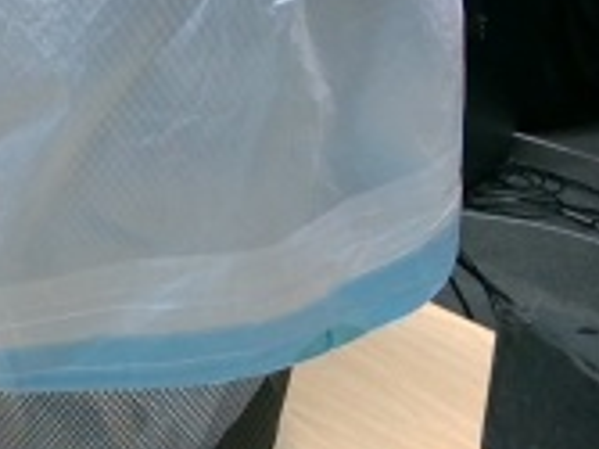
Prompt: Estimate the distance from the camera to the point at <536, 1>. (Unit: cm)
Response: 180.7

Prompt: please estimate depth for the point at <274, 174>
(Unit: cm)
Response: 24.4

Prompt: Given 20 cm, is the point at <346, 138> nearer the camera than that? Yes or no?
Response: No.

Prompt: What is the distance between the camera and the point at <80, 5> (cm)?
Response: 20.6

